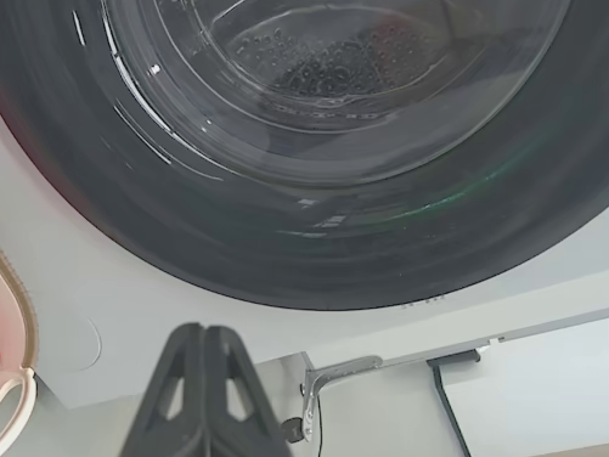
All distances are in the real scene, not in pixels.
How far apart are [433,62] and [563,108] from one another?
0.09 meters

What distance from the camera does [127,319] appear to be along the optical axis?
53.5cm

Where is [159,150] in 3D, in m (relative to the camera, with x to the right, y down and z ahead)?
(-0.100, -0.053, 0.413)

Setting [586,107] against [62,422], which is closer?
[586,107]

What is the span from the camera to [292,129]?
1.510 feet

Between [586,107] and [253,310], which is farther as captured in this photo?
[253,310]

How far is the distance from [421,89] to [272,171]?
0.12 meters

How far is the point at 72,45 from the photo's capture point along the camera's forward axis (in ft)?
1.23

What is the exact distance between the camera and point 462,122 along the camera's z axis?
43.3cm

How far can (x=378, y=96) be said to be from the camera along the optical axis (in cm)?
44.6

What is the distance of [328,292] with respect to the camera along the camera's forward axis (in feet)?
1.44

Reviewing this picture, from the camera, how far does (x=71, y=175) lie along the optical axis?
40.6 cm

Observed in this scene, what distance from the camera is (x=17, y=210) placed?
1.554ft

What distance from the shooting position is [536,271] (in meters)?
0.48

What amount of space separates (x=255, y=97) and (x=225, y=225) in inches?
3.94

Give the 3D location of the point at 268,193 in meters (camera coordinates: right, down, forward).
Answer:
(-0.026, -0.023, 0.434)

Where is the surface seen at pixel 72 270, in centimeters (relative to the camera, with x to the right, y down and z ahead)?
(-20.2, 3.9, 50.5)

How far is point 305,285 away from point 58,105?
0.21 m

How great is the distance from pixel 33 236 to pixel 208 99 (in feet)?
0.64

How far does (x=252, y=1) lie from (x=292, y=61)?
2.01 inches
